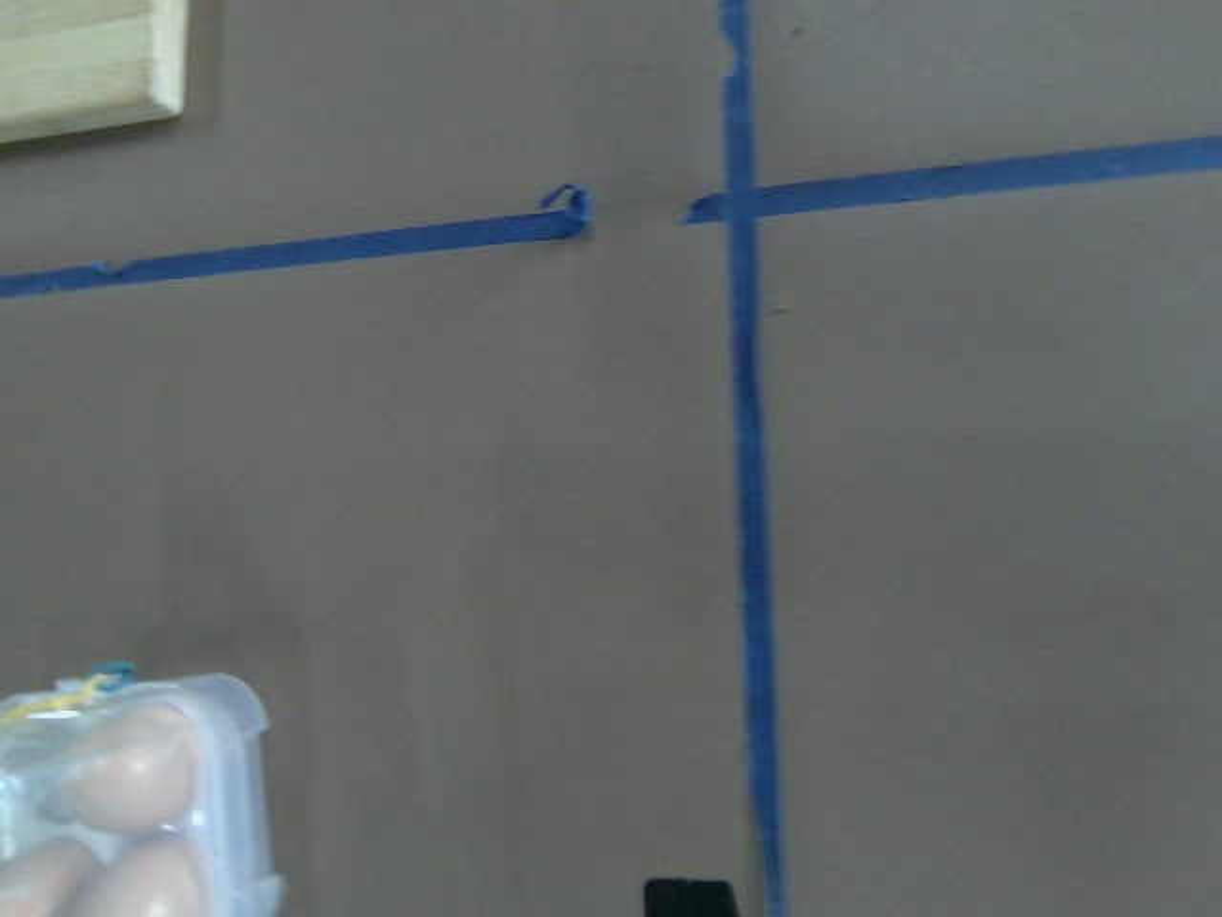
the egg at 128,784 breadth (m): 0.04
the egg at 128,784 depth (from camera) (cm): 29
